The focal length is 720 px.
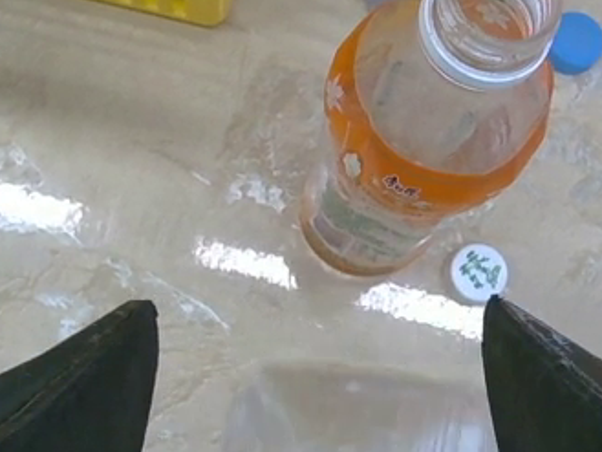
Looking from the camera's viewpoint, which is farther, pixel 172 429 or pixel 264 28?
pixel 264 28

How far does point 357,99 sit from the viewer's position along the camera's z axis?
19.1 cm

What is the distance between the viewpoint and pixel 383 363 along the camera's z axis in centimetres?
35.0

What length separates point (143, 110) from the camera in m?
0.369

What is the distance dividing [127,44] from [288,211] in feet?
0.398

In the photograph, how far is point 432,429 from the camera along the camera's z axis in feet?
1.132

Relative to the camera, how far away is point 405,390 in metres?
0.348

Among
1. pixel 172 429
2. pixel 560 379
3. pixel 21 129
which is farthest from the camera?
pixel 21 129

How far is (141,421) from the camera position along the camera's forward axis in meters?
0.138

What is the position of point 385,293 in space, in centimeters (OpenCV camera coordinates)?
(4.2, 3.4, 35.8)

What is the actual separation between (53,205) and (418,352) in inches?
7.59

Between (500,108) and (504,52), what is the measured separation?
0.020 meters

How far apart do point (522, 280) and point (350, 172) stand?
18.1 centimetres

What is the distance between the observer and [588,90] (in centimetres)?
38.7

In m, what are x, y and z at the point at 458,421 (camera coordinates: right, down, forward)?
(0.076, 0.095, 0.346)

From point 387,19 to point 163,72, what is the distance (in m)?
0.211

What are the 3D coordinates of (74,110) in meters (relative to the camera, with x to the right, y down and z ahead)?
(-0.115, -0.058, 0.367)

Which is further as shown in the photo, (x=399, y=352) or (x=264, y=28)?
(x=264, y=28)

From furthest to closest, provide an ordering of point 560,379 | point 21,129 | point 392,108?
point 21,129 > point 392,108 > point 560,379

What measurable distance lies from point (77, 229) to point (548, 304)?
0.779ft

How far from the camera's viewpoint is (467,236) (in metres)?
0.366

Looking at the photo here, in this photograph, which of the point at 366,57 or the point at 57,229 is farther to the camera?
the point at 57,229

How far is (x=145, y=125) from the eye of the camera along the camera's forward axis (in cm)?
36.8
